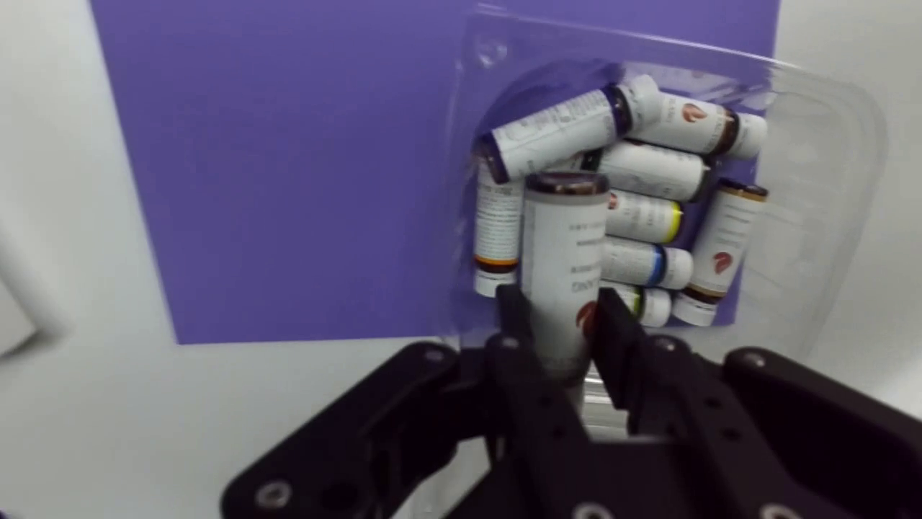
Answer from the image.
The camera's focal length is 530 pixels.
How long is the bottle at (x=580, y=125)? Tell me briefly.
Answer:
Lengthwise, the bottle at (x=580, y=125) comes in at around 79 millimetres.
is the bottle at (x=580, y=125) thinner than 10 millimetres across
Answer:
No.
what depth is the bottle at (x=580, y=125) at
Tell me briefly.
Answer:
The range from the camera to the bottle at (x=580, y=125) is 224 millimetres.
